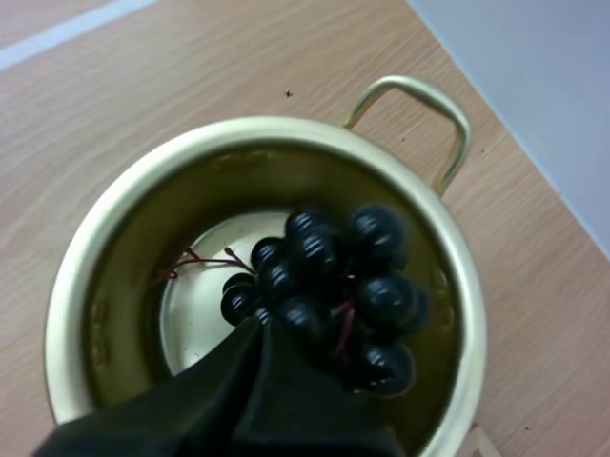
Which of pixel [516, 44] or pixel [535, 416] is the shorter distance from the camera? Answer in a sentence.
Answer: Pixel [535, 416] is closer.
Could you check if pixel [81, 364] is closer to the camera than 70mm? True or false?
Answer: False.
Would you say pixel [89, 133] or pixel [335, 39] is farther from the camera? Answer in a sentence.
Answer: Pixel [335, 39] is further.
Tell me which of pixel [118, 322] and pixel [591, 414] is more distant from the lens. Tell me briefly.
Answer: pixel [591, 414]
How far apart, point to point, are pixel [118, 322] and pixel [535, 416]? I need it in mm. Tell me briefly.
Answer: ~234mm
